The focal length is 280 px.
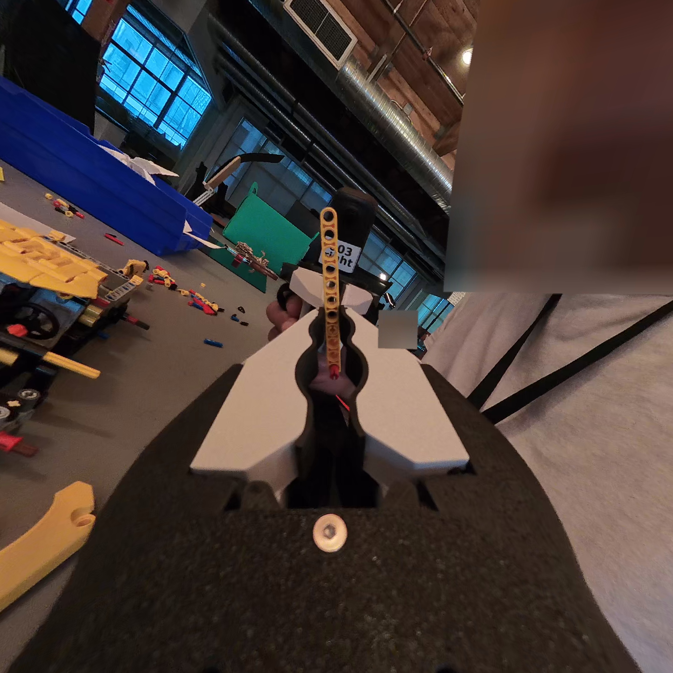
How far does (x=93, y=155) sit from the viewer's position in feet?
1.424

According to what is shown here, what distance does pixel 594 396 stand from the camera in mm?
213

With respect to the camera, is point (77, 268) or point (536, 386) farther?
point (536, 386)

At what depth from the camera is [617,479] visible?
178mm

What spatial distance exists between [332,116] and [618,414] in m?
5.954

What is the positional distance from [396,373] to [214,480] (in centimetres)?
5.8

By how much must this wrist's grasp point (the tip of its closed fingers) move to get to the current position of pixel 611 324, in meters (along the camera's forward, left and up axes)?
(0.079, -0.226, -0.005)

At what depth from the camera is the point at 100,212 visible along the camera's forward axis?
467 millimetres

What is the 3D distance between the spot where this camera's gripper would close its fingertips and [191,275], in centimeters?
48.2

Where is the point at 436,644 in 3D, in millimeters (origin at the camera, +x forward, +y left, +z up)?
(39, -14, -42)

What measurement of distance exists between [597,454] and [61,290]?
0.342m

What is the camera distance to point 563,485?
0.640ft

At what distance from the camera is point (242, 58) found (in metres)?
4.543

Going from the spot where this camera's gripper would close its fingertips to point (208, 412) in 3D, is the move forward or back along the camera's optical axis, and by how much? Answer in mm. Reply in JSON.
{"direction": "back", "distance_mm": 75}

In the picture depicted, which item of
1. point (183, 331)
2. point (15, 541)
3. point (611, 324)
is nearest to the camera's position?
point (15, 541)

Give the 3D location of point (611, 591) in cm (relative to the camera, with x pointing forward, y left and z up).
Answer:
(15.8, -15.4, -14.2)

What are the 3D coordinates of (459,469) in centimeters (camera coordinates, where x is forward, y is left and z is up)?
(6.5, -2.8, -3.1)

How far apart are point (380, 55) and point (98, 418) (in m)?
4.263

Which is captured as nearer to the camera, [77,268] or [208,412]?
[208,412]

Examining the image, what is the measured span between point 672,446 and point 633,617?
0.316ft

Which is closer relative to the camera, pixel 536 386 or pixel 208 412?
pixel 208 412

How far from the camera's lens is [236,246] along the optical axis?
1.411 m

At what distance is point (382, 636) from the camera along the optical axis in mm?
39

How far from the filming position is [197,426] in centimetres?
7.3

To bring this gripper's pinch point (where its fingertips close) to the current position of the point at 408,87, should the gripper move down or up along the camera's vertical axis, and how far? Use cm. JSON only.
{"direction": "up", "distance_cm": 319.5}

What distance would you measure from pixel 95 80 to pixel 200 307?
1560 millimetres

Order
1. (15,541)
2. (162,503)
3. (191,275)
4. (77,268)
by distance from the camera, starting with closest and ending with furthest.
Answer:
(162,503), (15,541), (77,268), (191,275)
